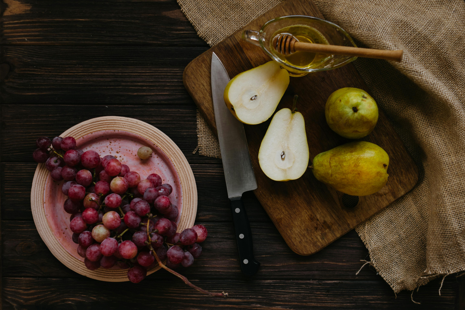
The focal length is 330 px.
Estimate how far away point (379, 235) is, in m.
0.486
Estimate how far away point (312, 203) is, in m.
0.482
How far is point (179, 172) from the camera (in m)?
0.479
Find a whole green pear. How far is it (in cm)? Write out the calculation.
Position in the image: (353, 167)
Edges: (313, 167), (386, 168)
Span in pixels = sqrt((386 - 313)^2 + (168 - 167)^2) = 73 px
Physical span ≈ 9.4 cm
Distance = focal length * physical span / span in pixels = 330 * 9.4 / 73 = 42.5 cm
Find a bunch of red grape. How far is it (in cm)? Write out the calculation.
Position in the image: (117, 212)
Edges: (37, 143), (187, 266)
Span in pixels = sqrt((187 - 37)^2 + (266 - 143)^2) = 194 px
Physical span ≈ 25.8 cm
Distance = focal length * physical span / span in pixels = 330 * 25.8 / 194 = 43.9 cm
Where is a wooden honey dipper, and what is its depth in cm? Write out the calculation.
Position in the image: (296, 45)
Edges: (273, 42), (401, 56)
Span in pixels = sqrt((401 - 273)^2 + (56 - 42)^2) = 129 px
Physical span ≈ 16.0 cm
Distance = focal length * physical span / span in pixels = 330 * 16.0 / 129 = 40.9 cm
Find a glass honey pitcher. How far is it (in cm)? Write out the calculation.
Position in the image: (302, 35)
Edges: (242, 34), (355, 57)
Span in pixels = sqrt((355 - 242)^2 + (57 - 34)^2) = 115 px
Physical span ≈ 15.9 cm
Distance = focal length * physical span / span in pixels = 330 * 15.9 / 115 = 45.6 cm
